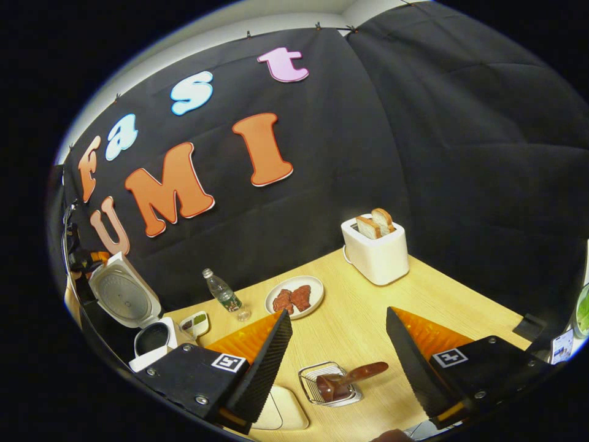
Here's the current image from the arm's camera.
the chopstick holder at (327, 371) vs the toaster at (377, 255) nearer: The chopstick holder.
camera proximity the small dish at (195, 322) vs pixel (272, 346): Pixel (272, 346).
pixel (318, 88) distance from viewpoint: 62 centimeters.
distance camera to pixel (186, 249): 72 centimeters.
